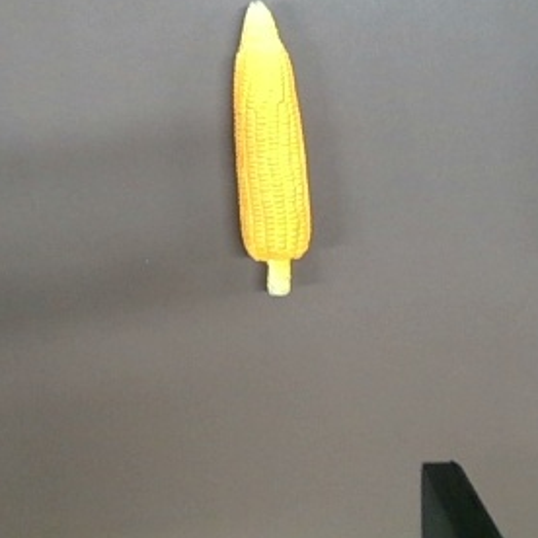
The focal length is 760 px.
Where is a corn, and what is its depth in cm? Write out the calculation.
Location: (271, 166)
Edge pixels: (259, 2), (281, 295)
Apparent size = sqrt((281 - 259)^2 + (295 - 2)^2) = 294 px
Actual size ≈ 20.9 cm
Depth = focal length * actual size / apparent size = 760 * 20.9 / 294 = 54.0 cm
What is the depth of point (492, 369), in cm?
59.8
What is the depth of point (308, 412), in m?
0.607
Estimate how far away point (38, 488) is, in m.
0.625
